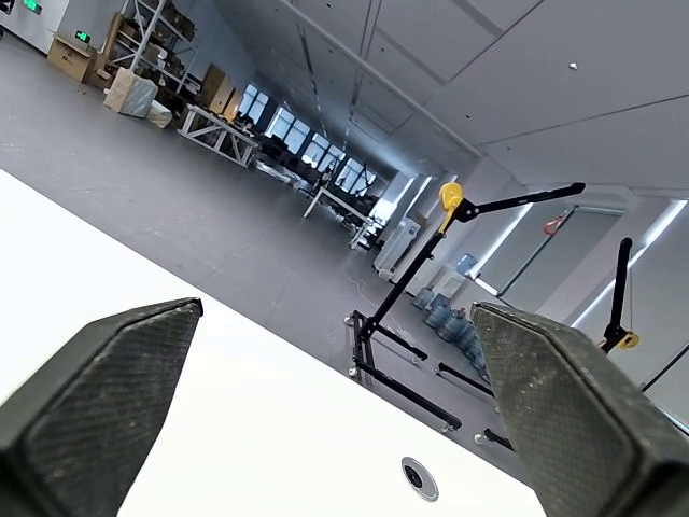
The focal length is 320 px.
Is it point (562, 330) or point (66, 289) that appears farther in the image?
point (66, 289)

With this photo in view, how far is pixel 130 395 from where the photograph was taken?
6.7 cm

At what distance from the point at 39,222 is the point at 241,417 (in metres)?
0.352

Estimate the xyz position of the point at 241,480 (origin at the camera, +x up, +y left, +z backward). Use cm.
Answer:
(-16.9, 8.7, -27.9)

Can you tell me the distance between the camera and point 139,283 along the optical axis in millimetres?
420

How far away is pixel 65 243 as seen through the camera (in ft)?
1.313

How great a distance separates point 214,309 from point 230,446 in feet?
0.719

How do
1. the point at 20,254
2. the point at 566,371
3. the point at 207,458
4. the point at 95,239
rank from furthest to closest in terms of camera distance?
the point at 95,239 > the point at 20,254 > the point at 207,458 > the point at 566,371

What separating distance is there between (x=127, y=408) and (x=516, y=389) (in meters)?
0.083

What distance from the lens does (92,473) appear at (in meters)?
0.055

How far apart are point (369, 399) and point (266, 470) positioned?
9.62 inches

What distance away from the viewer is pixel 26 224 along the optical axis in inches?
15.14

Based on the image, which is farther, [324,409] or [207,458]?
[324,409]

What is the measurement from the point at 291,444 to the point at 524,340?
32.9 cm

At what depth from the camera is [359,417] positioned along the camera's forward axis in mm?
459

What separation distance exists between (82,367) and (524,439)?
8.7 centimetres

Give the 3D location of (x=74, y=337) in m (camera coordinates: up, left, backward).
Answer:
(-0.011, 0.052, -0.063)

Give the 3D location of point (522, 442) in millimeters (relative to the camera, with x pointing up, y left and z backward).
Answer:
(-35, -39, -71)

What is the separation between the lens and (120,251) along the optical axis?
45.5cm

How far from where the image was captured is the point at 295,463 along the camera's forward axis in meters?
0.328

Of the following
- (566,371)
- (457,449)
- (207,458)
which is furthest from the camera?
(457,449)

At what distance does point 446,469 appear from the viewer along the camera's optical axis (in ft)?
1.575

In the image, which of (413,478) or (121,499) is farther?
(413,478)
